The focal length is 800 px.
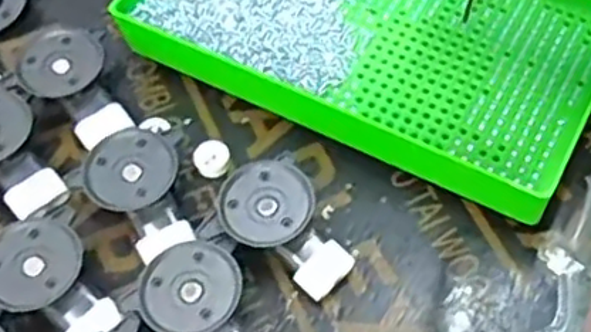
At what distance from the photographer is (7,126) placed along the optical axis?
1.348 feet

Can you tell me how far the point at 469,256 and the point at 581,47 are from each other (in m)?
0.14

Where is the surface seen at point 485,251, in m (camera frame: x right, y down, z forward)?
(0.092, 0.042, 0.378)

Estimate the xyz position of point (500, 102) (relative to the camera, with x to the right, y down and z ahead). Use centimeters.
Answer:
(10.7, -3.3, 40.6)

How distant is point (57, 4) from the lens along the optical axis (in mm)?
491

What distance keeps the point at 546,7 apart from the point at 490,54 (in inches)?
1.87

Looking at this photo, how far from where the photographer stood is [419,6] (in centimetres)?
44.3

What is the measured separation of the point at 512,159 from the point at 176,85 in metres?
0.19

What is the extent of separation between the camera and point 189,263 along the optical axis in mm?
361

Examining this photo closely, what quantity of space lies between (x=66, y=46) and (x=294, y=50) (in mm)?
120

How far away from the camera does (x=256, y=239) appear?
365mm

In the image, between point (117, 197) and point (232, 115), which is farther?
point (232, 115)

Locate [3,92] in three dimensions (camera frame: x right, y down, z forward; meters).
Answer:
(-0.143, -0.036, 0.416)

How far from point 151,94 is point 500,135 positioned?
0.625ft

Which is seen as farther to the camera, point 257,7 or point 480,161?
point 257,7

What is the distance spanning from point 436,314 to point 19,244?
19.0 cm

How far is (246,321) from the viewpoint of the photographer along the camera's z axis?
0.37m

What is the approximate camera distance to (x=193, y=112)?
43.9 centimetres

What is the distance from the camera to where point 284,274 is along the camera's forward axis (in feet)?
1.25

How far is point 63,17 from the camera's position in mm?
485
